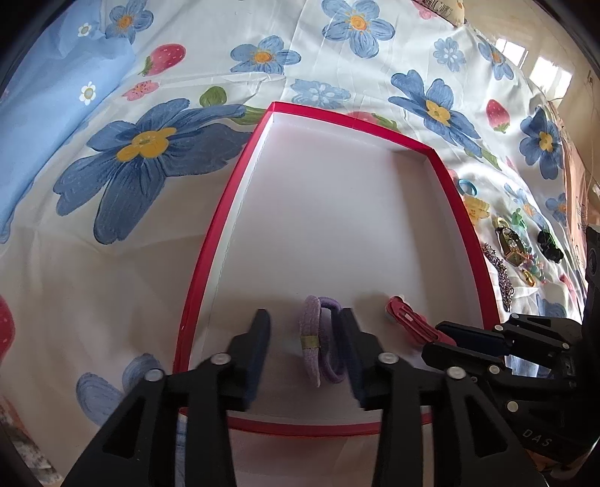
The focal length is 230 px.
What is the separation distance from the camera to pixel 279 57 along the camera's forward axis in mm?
360

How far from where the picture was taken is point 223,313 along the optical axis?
0.426ft

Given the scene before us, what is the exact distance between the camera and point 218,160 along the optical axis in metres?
0.20

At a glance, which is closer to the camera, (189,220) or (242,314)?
(242,314)

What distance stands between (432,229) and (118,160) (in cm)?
35.0

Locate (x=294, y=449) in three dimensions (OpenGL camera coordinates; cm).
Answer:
(-0.4, -10.7, -9.6)

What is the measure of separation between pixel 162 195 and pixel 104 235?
0.215 feet

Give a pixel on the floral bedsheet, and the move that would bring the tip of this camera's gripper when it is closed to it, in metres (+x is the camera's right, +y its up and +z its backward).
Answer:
(187,67), offset (-0.243, 0.431, -0.202)

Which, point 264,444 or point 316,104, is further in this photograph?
point 316,104

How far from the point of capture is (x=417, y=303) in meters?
0.15

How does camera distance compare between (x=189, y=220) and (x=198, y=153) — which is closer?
(x=189, y=220)

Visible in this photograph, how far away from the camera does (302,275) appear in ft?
0.49

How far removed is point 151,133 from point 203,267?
25.7cm

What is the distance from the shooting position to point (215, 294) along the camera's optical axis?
0.441ft

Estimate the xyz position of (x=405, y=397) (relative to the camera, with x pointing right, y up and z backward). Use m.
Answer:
(0.032, -0.044, -0.057)

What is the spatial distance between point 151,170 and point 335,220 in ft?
0.63

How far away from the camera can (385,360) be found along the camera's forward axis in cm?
7.6

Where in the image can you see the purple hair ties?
[319, 339]

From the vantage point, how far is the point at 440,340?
0.12m
